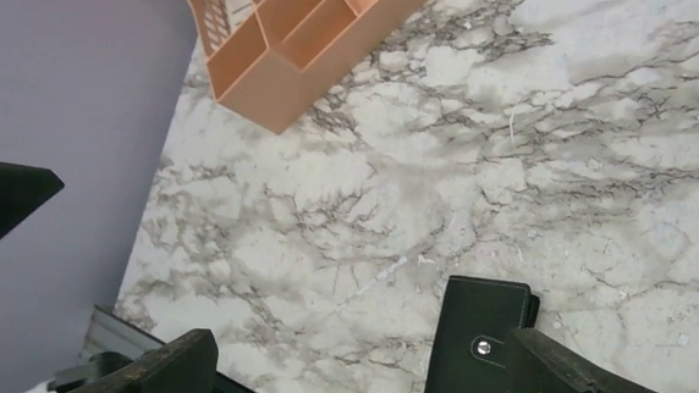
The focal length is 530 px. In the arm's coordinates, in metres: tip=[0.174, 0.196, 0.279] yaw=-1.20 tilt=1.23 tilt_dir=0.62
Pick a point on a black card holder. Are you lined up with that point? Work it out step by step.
Black card holder: at (490, 306)
Where the gripper would land if it went straight down: (601, 386)
Error right in the picture: about -0.069 m
Error up in the picture: about 0.061 m
Picture right, in the arm's axes = (cos(yaw), sin(yaw)) = (cos(-1.20), sin(-1.20)) = (0.362, -0.932)
Picture up, in the arm's axes = (-sin(yaw), cos(yaw)) = (0.932, 0.362)
Move = error right * picture right + error up * picture up = -0.069 * (0.362, -0.932) + 0.061 * (0.932, 0.362) = (0.032, 0.086) m
New position = tip + move = (0.174, 0.196) + (0.032, 0.086) = (0.206, 0.282) m
Distance to move = sqrt(0.032^2 + 0.086^2) = 0.092 m
Lined up (within 0.02 m)? 0.092 >= 0.02, so no
